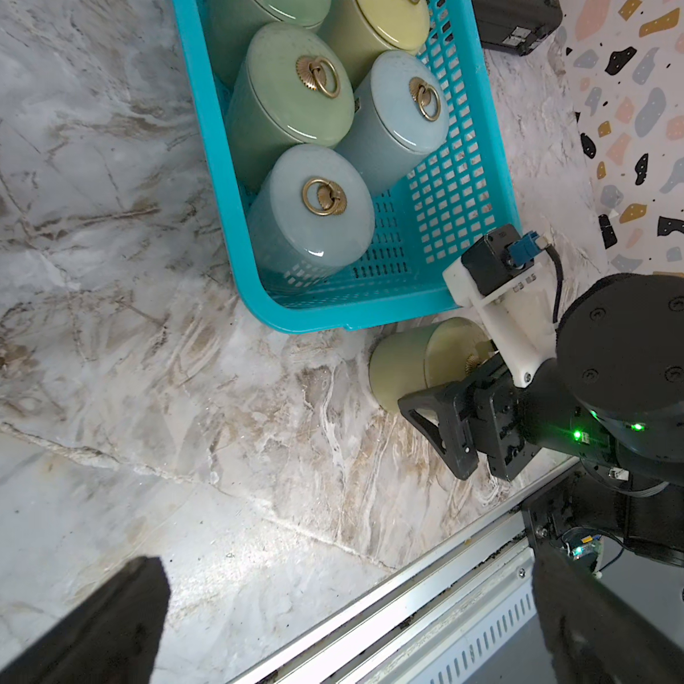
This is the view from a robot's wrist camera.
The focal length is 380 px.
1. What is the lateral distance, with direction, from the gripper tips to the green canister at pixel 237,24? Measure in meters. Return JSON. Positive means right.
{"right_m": -0.079}
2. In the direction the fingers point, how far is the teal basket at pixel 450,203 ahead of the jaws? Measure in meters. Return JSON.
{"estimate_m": 0.331}
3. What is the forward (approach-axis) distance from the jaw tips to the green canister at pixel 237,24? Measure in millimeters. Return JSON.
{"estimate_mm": 275}
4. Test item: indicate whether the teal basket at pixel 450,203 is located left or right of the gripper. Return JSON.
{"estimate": "right"}
